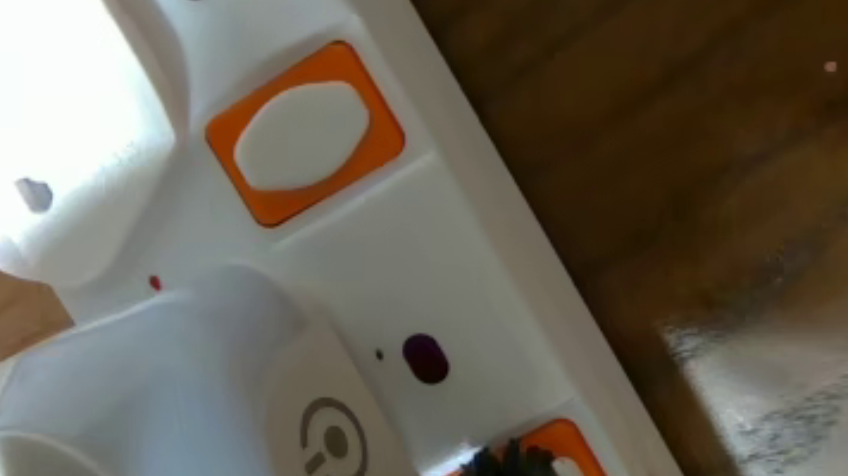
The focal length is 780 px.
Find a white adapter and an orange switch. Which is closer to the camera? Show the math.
White adapter: pixel (189, 410), depth ~ 7.3 cm
Orange switch: pixel (306, 134), depth ~ 9.5 cm
Depths: 7.3 < 9.5
Closer: white adapter
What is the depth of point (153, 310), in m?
0.079
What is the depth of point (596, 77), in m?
0.103
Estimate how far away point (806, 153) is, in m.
0.096
